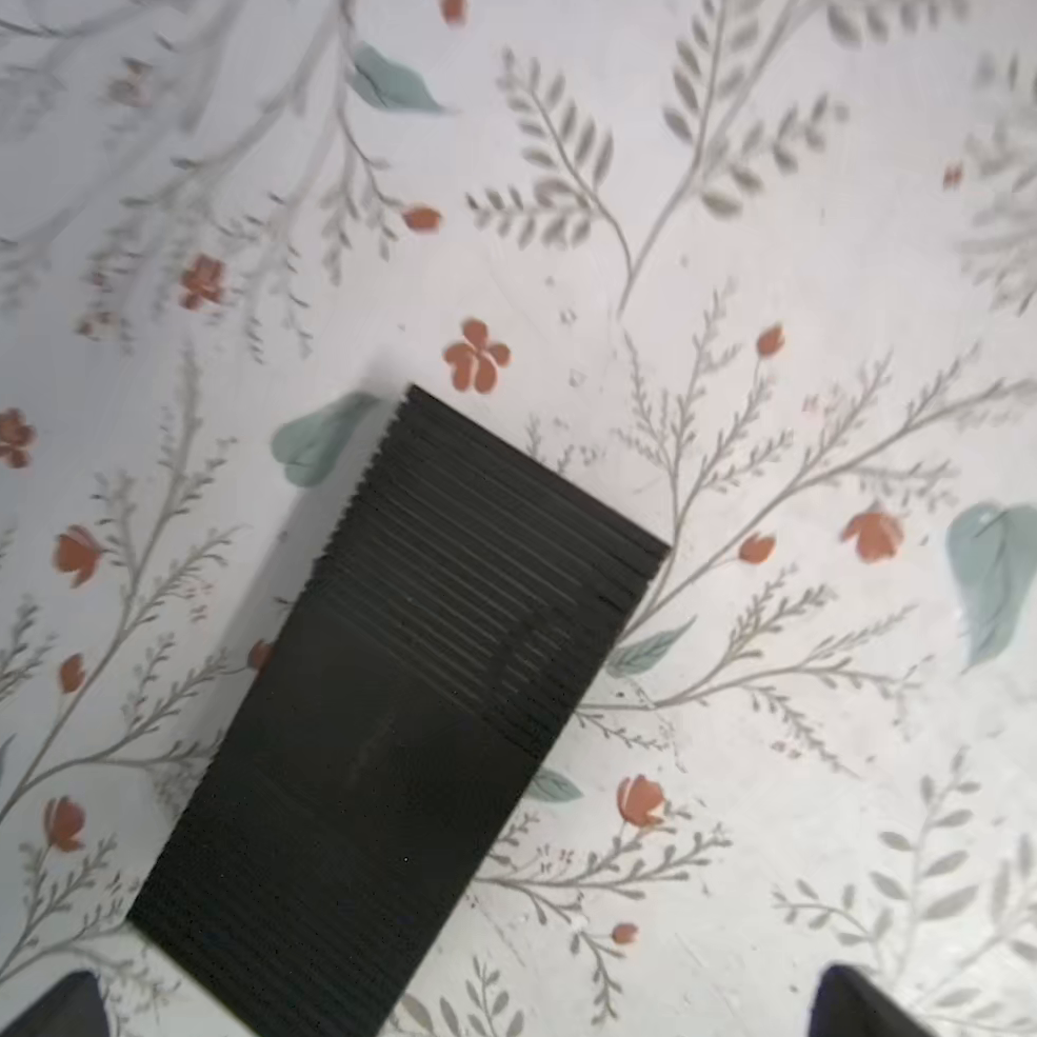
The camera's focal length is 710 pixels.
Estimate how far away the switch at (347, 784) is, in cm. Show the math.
Physical size ≈ 14.1 cm
Opposite edges: (217, 1000), (541, 465)
Size in the image = √((541 − 217)² + (1000 − 465)²) = 625 px
Depth = focal length × physical size / size in the image = 710 × 14.1 / 625 = 16.0 cm
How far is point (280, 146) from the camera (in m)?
0.190
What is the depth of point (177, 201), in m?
0.198
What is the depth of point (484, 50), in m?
0.177
